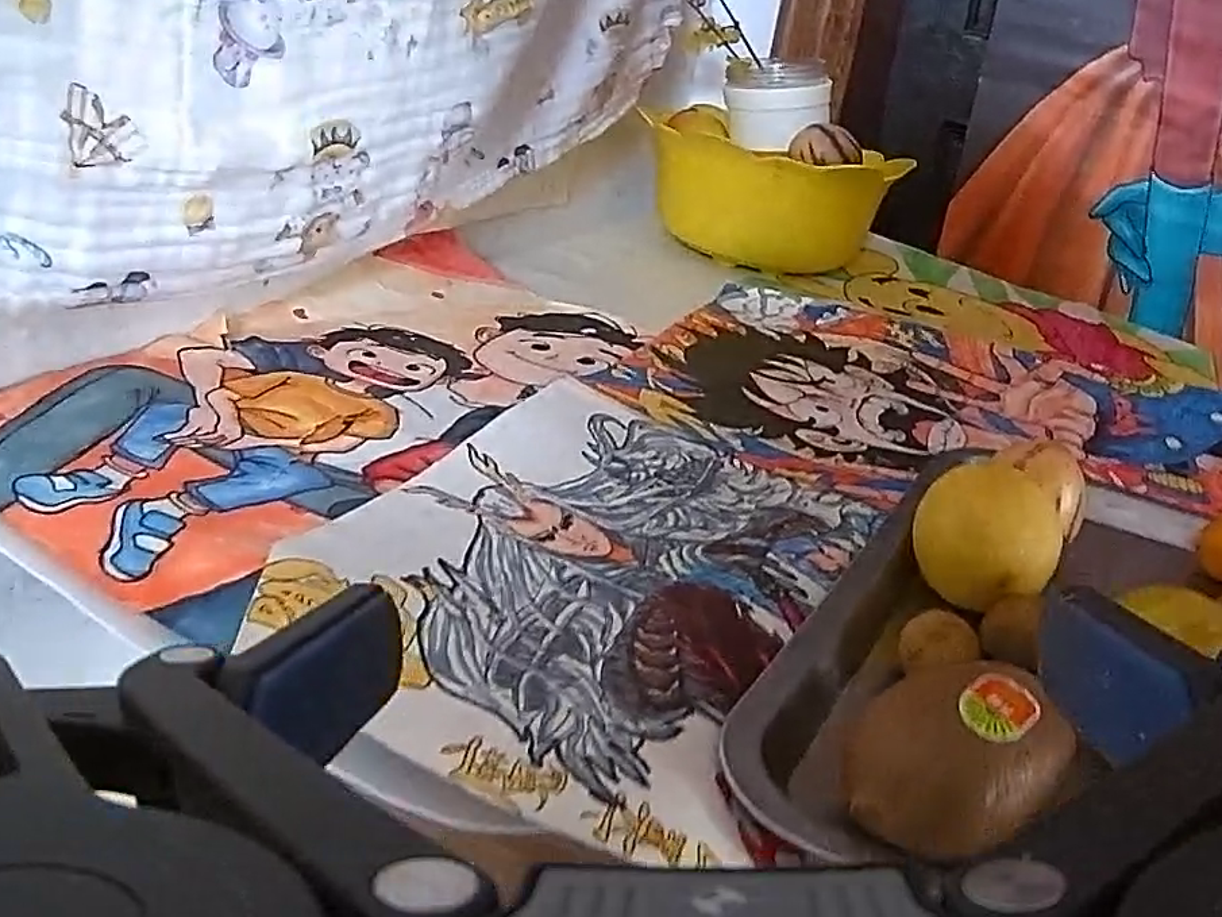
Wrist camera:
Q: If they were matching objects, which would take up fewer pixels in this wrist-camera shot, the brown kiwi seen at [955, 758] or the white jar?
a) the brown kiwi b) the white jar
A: b
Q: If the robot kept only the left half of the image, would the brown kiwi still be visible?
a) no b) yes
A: a
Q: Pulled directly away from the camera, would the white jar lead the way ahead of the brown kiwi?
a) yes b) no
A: a
